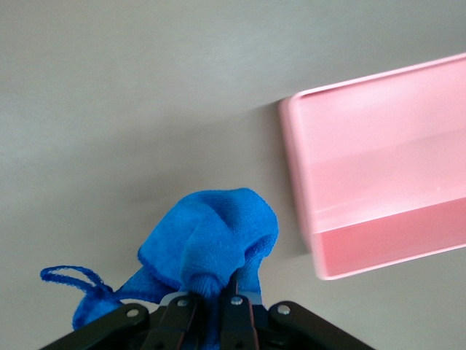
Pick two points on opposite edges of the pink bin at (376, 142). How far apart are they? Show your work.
Physical size ≈ 25.9 cm
Edges: (368, 76), (411, 259)
Apparent size = √((411 - 368)² + (259 - 76)²) = 188 px
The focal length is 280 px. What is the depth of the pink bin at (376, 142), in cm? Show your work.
Distance = focal length × physical size / apparent size = 280 × 25.9 / 188 = 38.6 cm
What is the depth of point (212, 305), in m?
0.124
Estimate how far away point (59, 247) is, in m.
0.433
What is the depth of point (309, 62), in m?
0.378
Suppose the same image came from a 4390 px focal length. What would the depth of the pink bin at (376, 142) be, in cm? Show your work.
Distance = focal length × physical size / apparent size = 4390 × 25.9 / 188 = 604.8 cm
